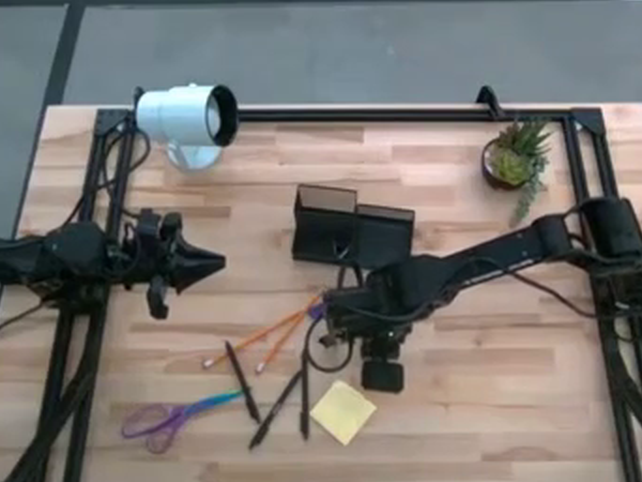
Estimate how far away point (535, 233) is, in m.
0.69
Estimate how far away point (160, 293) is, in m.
0.79
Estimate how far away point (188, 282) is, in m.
0.88
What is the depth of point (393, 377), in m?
0.86
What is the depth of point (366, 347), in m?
0.92
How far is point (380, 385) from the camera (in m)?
0.86
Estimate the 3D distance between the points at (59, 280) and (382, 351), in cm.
46.8
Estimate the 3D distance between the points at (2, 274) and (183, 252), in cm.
26.9
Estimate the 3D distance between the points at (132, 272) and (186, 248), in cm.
8.4
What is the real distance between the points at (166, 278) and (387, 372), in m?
0.34
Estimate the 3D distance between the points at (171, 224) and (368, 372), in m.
0.37
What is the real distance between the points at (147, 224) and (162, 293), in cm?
10.0
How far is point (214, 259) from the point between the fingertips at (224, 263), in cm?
1.5
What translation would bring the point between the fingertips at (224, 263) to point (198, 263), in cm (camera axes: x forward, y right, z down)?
-2.2, -3.4, -0.2
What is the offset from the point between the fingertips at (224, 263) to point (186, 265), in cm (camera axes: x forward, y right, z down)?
-3.3, -4.8, -0.1
